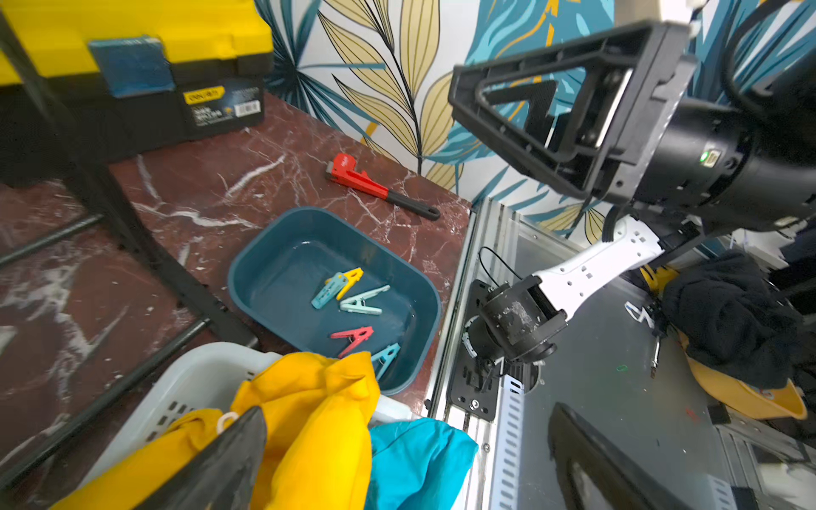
Toward the tray at (287, 265): does the basket at (194, 376) go closer to the camera or farther from the camera? farther
Along the horizontal axis, does the tray at (287, 265) sit right of the gripper? no
To line up sideways with the basket at (194, 376), should the gripper move to the left or to the right? left
